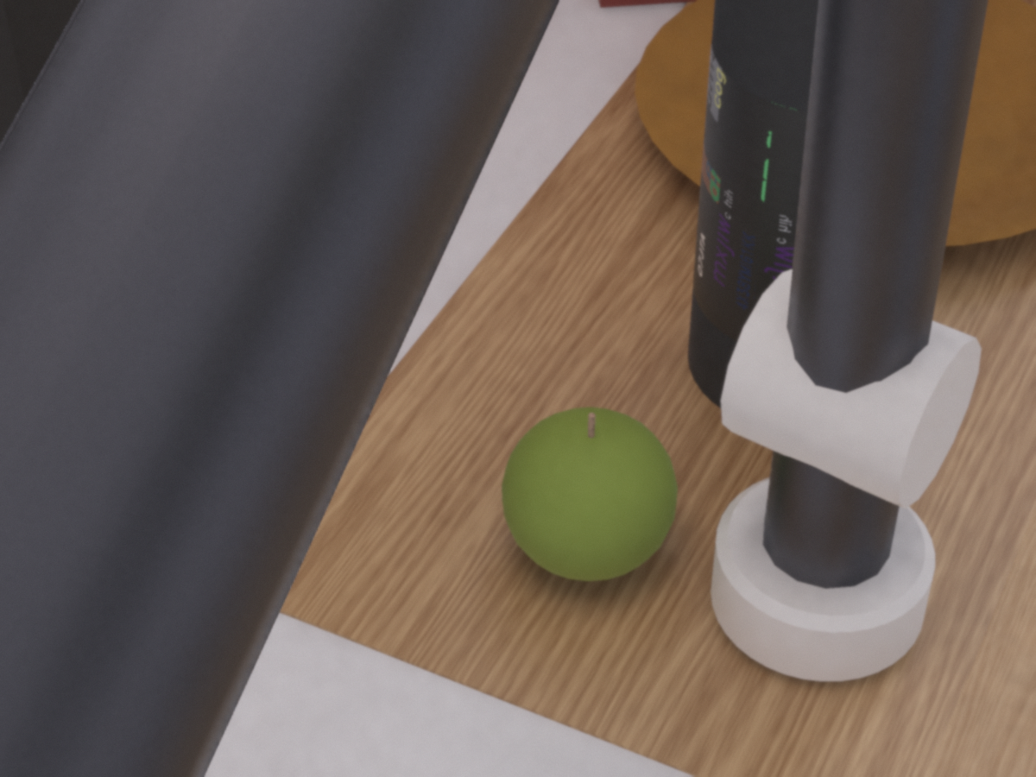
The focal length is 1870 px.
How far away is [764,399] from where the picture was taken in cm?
60.4

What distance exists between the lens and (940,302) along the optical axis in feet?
2.69

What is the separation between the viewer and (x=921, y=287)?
0.56 meters

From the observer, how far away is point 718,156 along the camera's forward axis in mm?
699

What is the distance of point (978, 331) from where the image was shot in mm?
805

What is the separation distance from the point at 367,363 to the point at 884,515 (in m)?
0.47

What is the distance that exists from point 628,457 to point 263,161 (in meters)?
0.50

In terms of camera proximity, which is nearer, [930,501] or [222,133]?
[222,133]

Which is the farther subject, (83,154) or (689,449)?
(689,449)

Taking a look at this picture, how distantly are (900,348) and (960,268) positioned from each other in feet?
0.90

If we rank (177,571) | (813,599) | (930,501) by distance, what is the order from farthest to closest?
(930,501)
(813,599)
(177,571)

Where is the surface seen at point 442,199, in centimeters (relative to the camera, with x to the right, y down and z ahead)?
(-0.8, -1.9, 19.1)

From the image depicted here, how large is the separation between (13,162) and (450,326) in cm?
63.0

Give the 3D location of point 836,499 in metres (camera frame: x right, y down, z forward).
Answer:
(0.106, 0.037, 0.623)

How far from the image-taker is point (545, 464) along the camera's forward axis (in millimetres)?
670

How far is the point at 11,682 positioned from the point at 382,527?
22.27 inches

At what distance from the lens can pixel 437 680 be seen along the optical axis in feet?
2.20

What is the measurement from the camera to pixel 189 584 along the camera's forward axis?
0.551 feet

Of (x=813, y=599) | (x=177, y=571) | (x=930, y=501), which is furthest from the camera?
(x=930, y=501)

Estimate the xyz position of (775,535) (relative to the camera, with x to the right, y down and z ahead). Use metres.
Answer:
(0.090, 0.051, 0.654)

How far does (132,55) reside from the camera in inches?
7.01

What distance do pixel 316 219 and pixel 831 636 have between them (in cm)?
49.6
